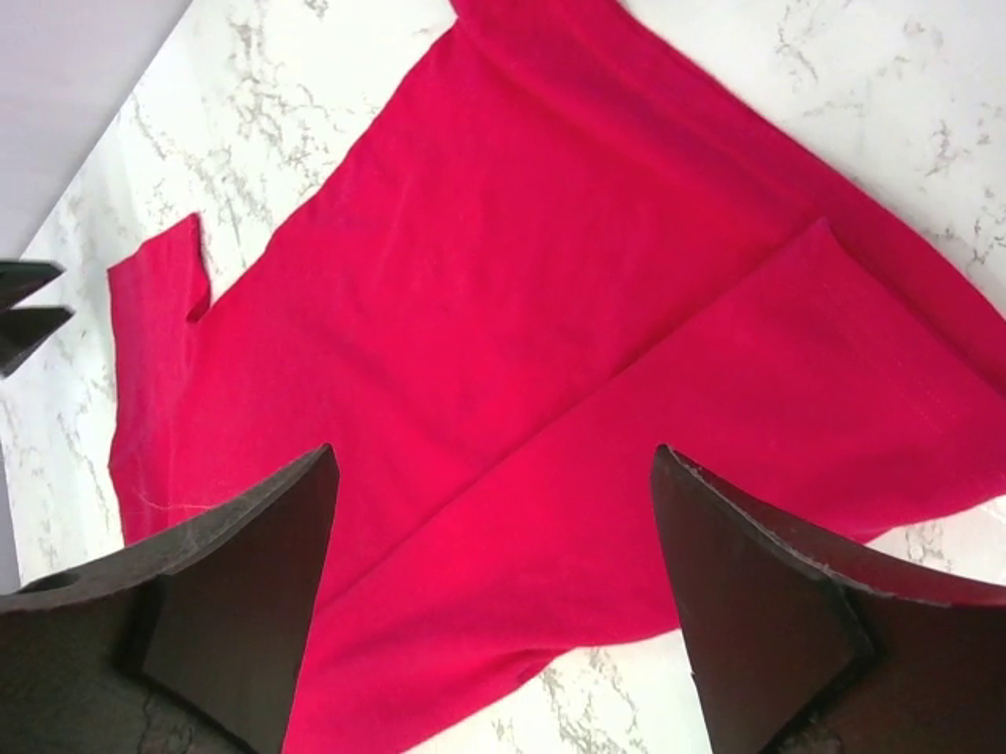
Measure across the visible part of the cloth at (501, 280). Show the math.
Physical size ≈ 33.9 cm
Opposite edges: (411, 71), (653, 634)
Apparent size = sqrt((653 - 411)^2 + (634 - 71)^2) = 613 px
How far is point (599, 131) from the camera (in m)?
0.292
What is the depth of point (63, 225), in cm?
68.9
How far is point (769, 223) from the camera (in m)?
0.249
